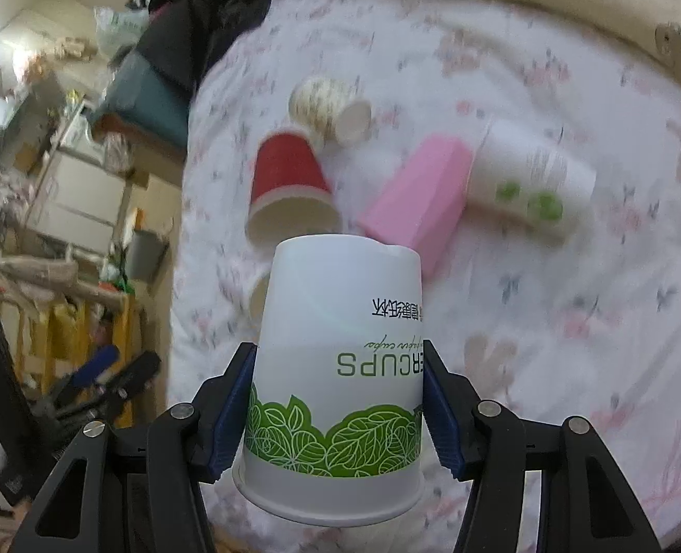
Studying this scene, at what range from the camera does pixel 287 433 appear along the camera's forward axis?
7.8cm

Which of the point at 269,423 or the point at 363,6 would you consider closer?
the point at 269,423

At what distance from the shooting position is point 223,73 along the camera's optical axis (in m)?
0.538

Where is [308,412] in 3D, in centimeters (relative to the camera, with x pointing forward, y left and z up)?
(7.9, 0.8, -3.6)

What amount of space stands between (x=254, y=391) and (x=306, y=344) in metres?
0.025

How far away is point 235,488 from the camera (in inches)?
10.98

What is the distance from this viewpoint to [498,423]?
0.069m

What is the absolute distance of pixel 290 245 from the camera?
0.324 feet

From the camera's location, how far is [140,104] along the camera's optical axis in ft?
1.496

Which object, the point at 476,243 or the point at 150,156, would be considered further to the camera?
the point at 150,156

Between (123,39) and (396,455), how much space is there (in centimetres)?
131.3

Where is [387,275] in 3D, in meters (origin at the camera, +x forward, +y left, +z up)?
(0.093, -0.014, 0.000)

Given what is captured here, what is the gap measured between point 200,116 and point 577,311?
63.4cm

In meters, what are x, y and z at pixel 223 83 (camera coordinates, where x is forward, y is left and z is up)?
(0.521, 0.232, 0.381)

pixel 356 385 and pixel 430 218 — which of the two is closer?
pixel 356 385

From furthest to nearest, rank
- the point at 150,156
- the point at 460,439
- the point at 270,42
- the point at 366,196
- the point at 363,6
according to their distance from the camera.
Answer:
the point at 150,156 → the point at 270,42 → the point at 363,6 → the point at 366,196 → the point at 460,439

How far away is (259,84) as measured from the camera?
458 mm

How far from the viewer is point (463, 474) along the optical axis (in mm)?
62

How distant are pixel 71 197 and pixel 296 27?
7.879ft

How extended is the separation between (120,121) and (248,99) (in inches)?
9.98

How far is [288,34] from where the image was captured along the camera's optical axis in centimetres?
46.6

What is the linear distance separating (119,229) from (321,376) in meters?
2.746

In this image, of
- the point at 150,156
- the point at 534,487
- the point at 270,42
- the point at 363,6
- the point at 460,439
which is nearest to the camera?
the point at 460,439
